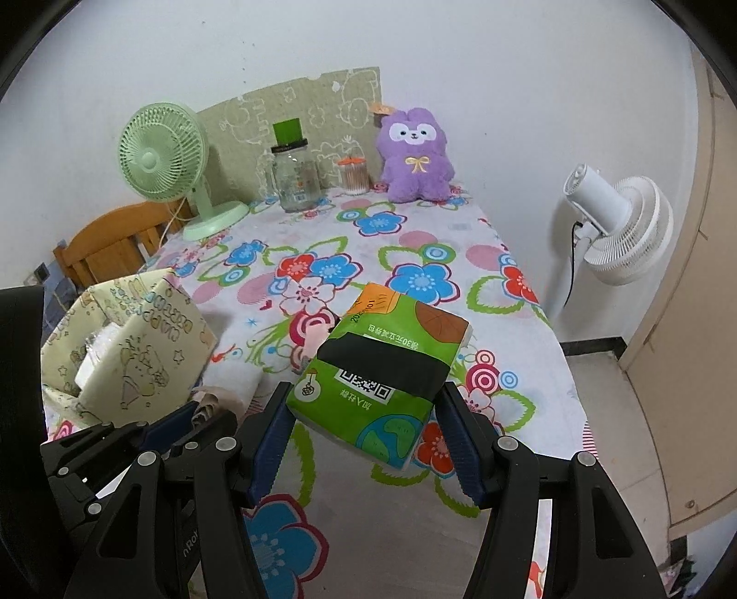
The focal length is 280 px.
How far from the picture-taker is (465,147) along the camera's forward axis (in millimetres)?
531

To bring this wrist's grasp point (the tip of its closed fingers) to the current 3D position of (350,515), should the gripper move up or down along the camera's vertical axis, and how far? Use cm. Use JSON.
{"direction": "down", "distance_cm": 8.6}

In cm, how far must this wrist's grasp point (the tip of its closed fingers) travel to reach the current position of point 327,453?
8.1

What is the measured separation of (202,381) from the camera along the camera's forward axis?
0.236 metres

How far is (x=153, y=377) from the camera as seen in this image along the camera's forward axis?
6.93 inches

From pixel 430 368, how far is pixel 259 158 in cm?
67.5

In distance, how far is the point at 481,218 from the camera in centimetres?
41.7

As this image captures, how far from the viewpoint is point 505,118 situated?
1.527 feet

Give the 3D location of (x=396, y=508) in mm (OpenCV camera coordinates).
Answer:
(19, 118, 145)

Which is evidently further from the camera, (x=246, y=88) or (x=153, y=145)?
(x=246, y=88)

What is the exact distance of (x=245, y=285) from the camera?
1.137 feet

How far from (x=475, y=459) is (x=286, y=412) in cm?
7.0

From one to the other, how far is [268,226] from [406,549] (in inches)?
20.59

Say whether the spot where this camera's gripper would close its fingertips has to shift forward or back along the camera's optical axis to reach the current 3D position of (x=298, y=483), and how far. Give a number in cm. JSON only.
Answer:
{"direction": "forward", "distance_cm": 3.3}

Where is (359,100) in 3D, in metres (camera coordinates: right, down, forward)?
(-0.014, -0.461, 0.479)

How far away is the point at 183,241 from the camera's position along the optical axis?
0.533 m

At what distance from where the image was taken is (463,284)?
294 mm

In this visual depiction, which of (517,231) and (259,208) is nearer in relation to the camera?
(259,208)

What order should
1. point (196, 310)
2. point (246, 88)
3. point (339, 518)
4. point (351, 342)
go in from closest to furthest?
point (351, 342) < point (339, 518) < point (196, 310) < point (246, 88)

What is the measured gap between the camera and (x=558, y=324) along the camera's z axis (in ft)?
2.920

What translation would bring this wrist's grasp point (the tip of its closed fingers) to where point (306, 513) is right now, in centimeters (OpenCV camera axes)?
(-3.9, 8.9, 1.7)

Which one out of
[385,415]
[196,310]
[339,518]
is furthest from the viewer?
[196,310]

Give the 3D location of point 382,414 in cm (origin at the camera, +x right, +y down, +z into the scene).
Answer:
(0.6, 3.5, 9.7)

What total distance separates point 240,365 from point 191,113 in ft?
1.498

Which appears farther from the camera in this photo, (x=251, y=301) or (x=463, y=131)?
(x=463, y=131)

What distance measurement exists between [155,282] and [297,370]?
16.3 centimetres
